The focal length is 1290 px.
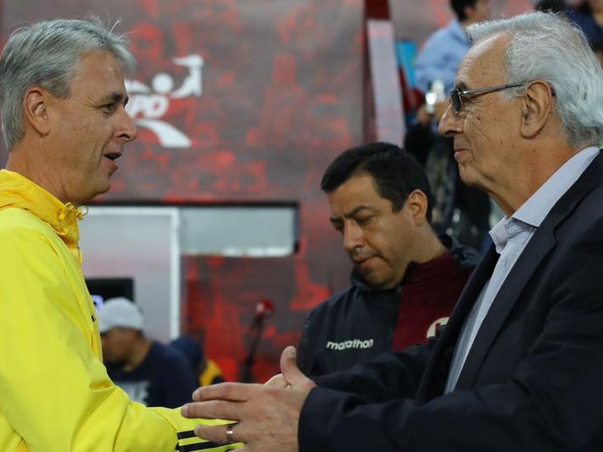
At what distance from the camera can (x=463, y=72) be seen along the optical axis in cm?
302

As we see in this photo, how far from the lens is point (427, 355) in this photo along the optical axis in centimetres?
319

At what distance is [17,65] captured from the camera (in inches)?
120

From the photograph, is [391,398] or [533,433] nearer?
[533,433]

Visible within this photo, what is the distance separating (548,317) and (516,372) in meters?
0.13

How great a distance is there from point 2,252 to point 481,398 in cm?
103

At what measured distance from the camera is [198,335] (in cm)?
1021

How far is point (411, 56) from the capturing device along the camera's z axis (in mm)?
10191

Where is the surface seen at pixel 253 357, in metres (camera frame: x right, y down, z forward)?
(-0.37, 1.03, 10.13)

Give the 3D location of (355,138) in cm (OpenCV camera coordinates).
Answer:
(43, -71, 1048)

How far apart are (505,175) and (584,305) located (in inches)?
21.3

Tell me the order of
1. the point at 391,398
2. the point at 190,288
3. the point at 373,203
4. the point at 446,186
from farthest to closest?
the point at 190,288 → the point at 446,186 → the point at 373,203 → the point at 391,398

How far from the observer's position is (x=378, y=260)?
4538 millimetres

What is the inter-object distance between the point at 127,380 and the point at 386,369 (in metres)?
4.56

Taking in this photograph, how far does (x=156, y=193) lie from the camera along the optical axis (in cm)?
1039

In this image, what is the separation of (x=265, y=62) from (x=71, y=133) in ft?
25.0

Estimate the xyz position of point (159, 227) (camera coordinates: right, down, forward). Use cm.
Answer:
(-113, 1, 1029)

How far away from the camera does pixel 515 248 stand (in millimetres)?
2894

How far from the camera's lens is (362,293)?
4597mm

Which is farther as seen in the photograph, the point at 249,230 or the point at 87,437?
the point at 249,230

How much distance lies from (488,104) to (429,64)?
5.51 m

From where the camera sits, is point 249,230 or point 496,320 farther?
point 249,230

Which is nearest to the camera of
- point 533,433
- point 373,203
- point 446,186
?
point 533,433
